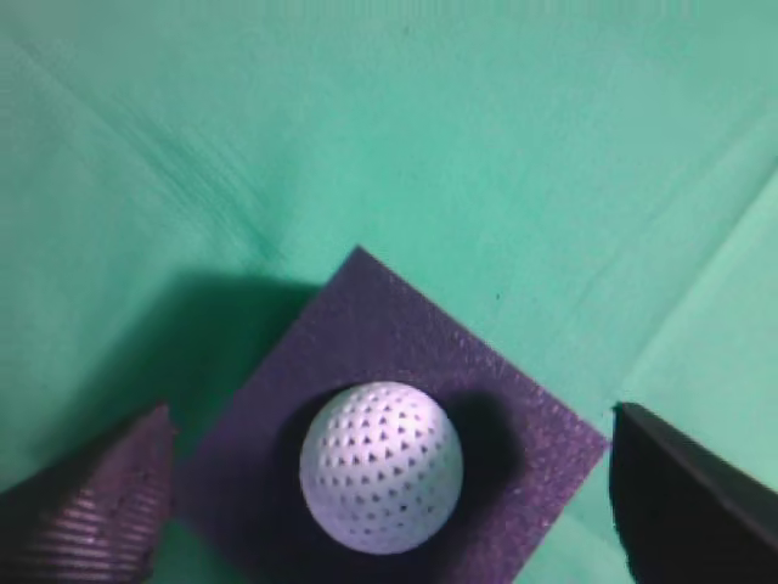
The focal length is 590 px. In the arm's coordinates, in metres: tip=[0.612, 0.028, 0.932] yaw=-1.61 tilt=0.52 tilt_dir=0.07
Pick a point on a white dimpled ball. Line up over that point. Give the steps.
White dimpled ball: at (379, 467)
Spot straight below the gripper: (390, 382)
Offset right in the picture ≈ -0.002 m
Offset up in the picture ≈ -0.018 m
Picture right, in the arm's axes = (cos(yaw), sin(yaw)) = (cos(-1.61), sin(-1.61)) = (-0.039, -0.999)
Picture up, in the arm's axes = (-sin(yaw), cos(yaw)) = (0.999, -0.039)
Move = offset right × picture right + offset up × picture up = -0.002 × (-0.039, -0.999) + (-0.018) × (0.999, -0.039) = (-0.018, 0.003) m
Target = tip + move = (0.612, 0.028) + (-0.018, 0.003) = (0.594, 0.031) m
Distance to move = √((-0.018)² + 0.003²) = 0.018 m
Already lined up (within 0.02 m)? 0.018 < 0.02, so yes
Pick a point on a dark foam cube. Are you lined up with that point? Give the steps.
Dark foam cube: at (511, 389)
Spot straight below the gripper: (390, 382)
Offset right in the picture ≈ 0.031 m
Offset up in the picture ≈ -0.003 m
Picture right, in the arm's axes = (cos(yaw), sin(yaw)) = (cos(-1.61), sin(-1.61)) = (-0.039, -0.999)
Picture up, in the arm's axes = (-sin(yaw), cos(yaw)) = (0.999, -0.039)
Move = offset right × picture right + offset up × picture up = 0.031 × (-0.039, -0.999) + (-0.003) × (0.999, -0.039) = (-0.004, -0.031) m
Target = tip + move = (0.612, 0.028) + (-0.004, -0.031) = (0.608, -0.003) m
Distance to move = √((-0.004)² + (-0.031)²) = 0.031 m
Lined up (within 0.02 m)? 0.031 ≥ 0.02, so no
